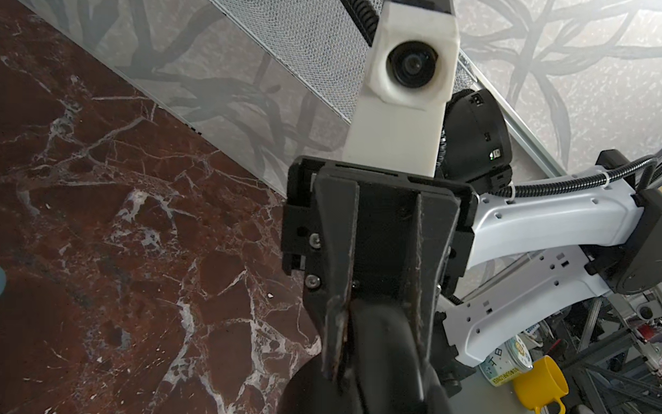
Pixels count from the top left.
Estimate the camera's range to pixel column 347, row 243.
14.4 centimetres
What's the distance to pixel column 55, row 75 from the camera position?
53.2 centimetres
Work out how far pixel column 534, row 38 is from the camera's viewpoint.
54.3 centimetres
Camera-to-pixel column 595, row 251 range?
34.4 centimetres
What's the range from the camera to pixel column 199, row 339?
42.8 centimetres
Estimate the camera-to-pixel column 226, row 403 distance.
40.5 centimetres
